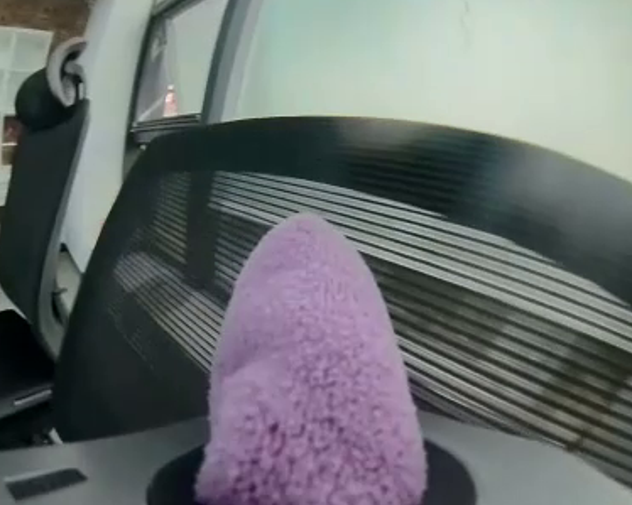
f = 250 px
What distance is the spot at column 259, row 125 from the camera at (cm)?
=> 16.8
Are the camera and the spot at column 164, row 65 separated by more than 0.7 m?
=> Yes
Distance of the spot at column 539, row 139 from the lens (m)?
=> 0.458
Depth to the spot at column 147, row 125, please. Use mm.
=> 1261
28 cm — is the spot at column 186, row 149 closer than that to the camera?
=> Yes
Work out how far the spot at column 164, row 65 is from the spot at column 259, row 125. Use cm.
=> 192.5
